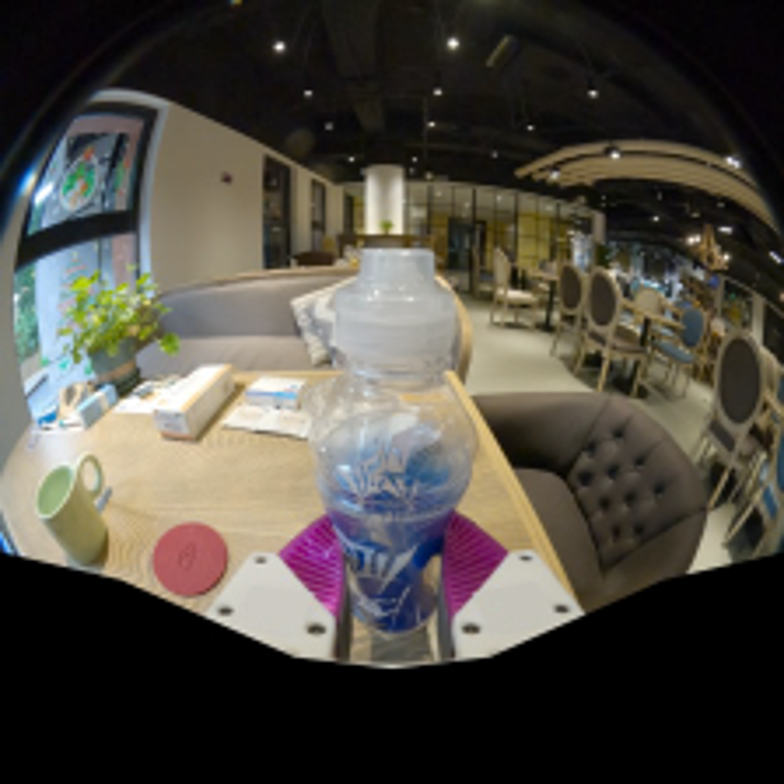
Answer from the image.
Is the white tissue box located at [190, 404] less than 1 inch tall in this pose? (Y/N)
N
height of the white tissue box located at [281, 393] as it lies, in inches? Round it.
1 inch
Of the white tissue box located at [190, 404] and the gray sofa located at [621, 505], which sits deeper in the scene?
the gray sofa
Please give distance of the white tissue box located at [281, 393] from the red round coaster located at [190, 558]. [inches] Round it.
12 inches
